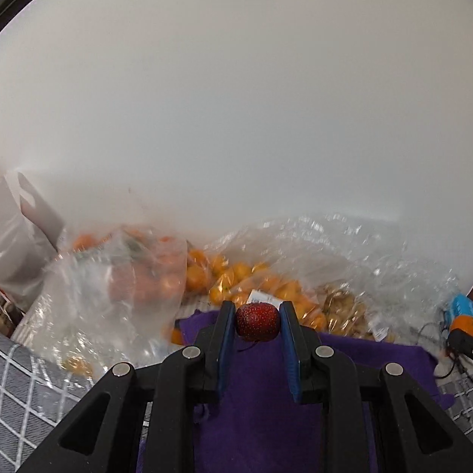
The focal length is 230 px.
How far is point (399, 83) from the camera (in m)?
0.230
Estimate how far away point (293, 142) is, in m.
0.292
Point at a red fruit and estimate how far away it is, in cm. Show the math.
Location: (257, 322)
Endpoints: (256, 302), (259, 342)
Apparent size = sqrt((259 - 256)^2 + (342 - 302)^2) = 40 px
True size ≈ 2.0 cm
Distance from the camera = focal length * true size / apparent size = 230 * 2.0 / 40 = 11.5 cm
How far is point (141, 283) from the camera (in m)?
0.231
